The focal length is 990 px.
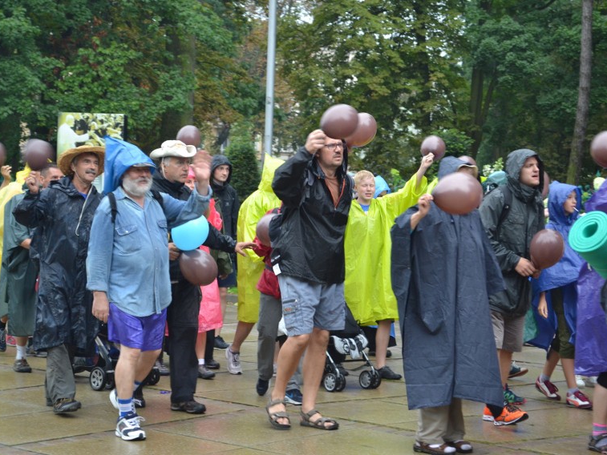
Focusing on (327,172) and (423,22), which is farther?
(423,22)

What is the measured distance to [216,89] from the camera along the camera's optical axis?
32.3 meters

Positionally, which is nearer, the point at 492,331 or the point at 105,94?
the point at 492,331

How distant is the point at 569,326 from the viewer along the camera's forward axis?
804cm

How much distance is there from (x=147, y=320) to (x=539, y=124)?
3290cm

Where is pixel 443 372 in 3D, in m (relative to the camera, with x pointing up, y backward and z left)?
(-0.88, -5.99, -0.84)

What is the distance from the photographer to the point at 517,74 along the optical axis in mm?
34866

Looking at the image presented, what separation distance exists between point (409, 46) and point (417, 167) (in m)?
4.59

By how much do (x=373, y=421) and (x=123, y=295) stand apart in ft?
6.77

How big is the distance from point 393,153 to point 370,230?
87.2 feet

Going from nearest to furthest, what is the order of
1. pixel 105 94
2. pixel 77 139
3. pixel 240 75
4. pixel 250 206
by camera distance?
pixel 250 206
pixel 77 139
pixel 105 94
pixel 240 75

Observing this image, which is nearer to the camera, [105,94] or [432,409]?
[432,409]

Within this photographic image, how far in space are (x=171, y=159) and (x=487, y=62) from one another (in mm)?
30088

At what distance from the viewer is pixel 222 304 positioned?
1074cm

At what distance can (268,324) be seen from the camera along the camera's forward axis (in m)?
8.07

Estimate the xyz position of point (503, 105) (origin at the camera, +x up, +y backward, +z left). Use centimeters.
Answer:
(500, -4043, -819)

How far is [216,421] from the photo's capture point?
697 cm

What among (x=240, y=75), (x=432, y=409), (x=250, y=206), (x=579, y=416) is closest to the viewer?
(x=432, y=409)

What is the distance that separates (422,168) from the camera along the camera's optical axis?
6.83 meters

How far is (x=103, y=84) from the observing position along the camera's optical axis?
87.5ft

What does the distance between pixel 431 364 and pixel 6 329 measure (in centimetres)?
580

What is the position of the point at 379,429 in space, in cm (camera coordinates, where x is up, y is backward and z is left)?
(-140, -684, -53)

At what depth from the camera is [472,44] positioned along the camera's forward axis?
36.1m
